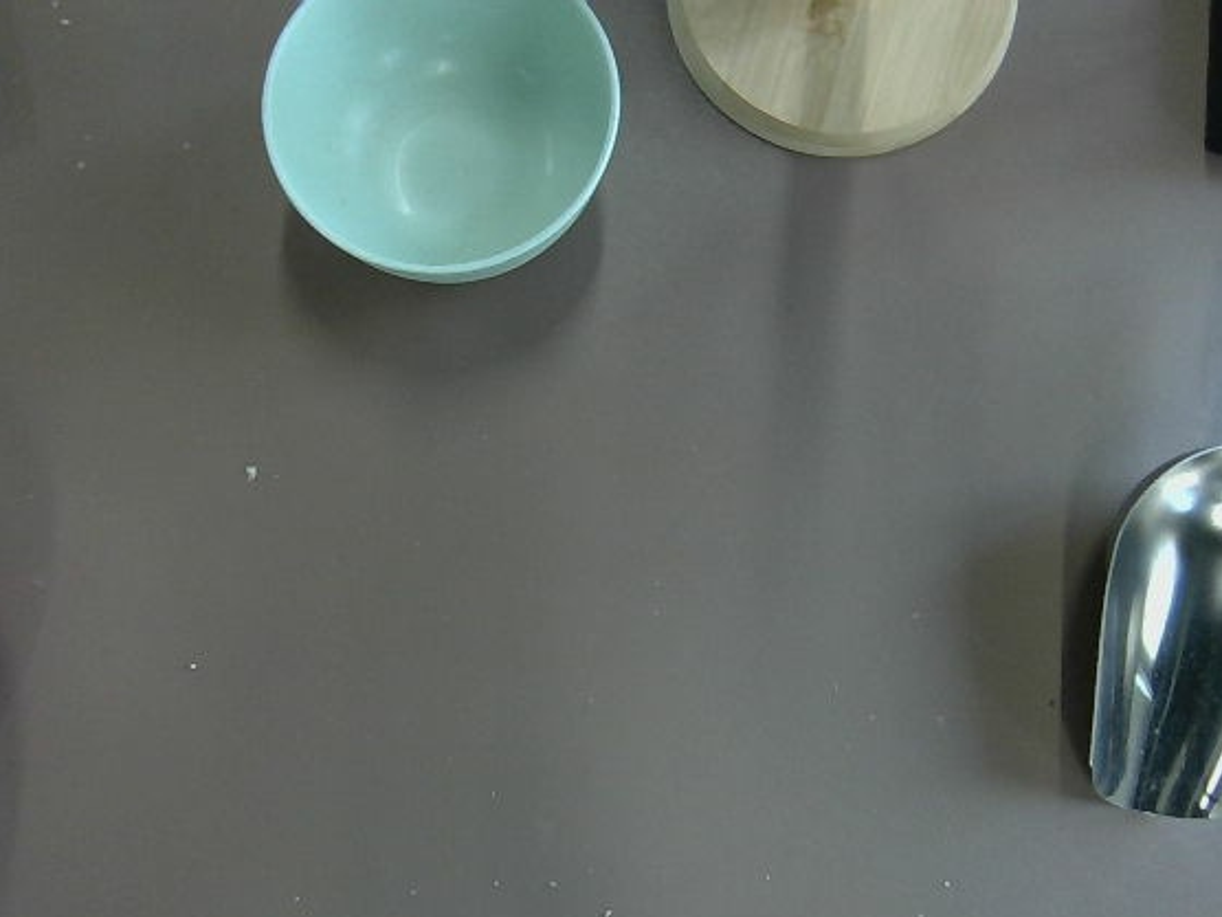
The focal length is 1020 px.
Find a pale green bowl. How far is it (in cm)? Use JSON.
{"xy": [442, 130], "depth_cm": 42.8}
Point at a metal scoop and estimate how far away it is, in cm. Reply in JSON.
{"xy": [1198, 643], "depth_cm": 39.0}
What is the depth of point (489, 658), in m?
0.414
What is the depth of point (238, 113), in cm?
44.3
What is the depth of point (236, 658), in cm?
41.5
